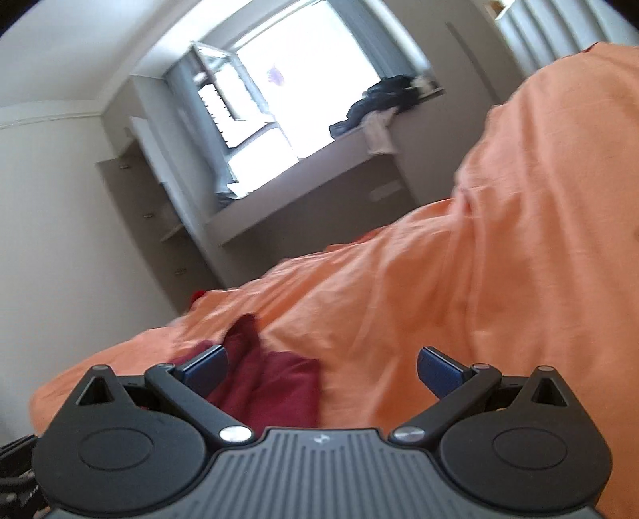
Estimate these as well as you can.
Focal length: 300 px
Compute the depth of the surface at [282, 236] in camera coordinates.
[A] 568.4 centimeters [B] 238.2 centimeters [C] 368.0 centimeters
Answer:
[B] 238.2 centimeters
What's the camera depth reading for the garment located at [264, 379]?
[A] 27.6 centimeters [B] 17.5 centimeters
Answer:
[A] 27.6 centimeters
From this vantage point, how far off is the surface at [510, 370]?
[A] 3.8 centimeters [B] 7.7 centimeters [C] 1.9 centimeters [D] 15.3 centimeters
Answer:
[D] 15.3 centimeters
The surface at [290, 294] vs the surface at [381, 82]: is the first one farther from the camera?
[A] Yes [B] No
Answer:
[B] No
